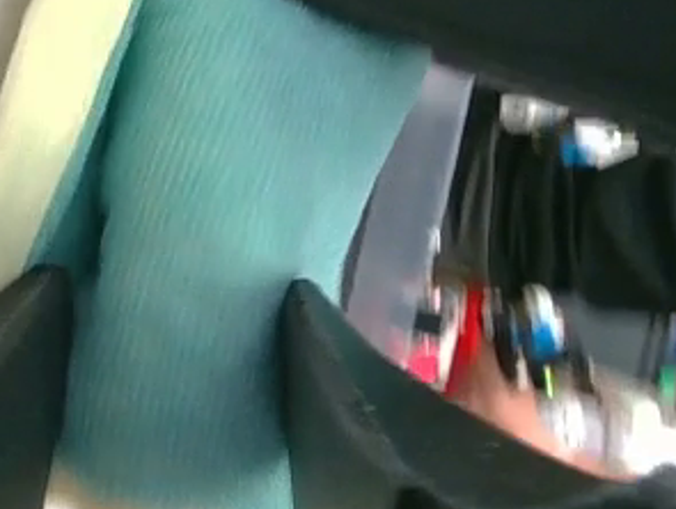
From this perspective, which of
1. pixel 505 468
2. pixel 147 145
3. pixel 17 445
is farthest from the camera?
pixel 147 145

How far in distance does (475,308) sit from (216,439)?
107.8cm

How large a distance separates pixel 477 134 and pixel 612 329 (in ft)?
0.968

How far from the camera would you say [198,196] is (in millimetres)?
136

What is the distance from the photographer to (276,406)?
14.8 centimetres

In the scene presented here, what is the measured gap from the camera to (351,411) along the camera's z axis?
91 mm

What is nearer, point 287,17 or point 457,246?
point 287,17

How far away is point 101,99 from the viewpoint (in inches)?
5.17

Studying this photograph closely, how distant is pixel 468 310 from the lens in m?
1.201

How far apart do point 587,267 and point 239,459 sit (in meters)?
1.075

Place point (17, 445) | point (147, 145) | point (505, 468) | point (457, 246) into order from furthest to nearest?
point (457, 246)
point (147, 145)
point (17, 445)
point (505, 468)

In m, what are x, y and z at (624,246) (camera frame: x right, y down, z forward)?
(0.336, -0.012, 1.136)

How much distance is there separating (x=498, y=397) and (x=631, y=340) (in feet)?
0.587

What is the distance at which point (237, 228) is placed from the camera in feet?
0.457

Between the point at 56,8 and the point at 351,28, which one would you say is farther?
the point at 351,28

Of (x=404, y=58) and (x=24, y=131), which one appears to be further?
(x=404, y=58)

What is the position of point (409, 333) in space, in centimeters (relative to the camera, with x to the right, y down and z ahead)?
(6.1, 6.9, 82.8)

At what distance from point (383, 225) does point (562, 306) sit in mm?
722

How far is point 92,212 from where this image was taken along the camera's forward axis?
0.468 feet

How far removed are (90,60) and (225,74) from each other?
2.1 centimetres

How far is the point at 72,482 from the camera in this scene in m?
0.143

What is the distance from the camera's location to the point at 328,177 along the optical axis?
0.149 m

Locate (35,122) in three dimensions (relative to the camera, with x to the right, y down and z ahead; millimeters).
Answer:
(-44, -19, 125)
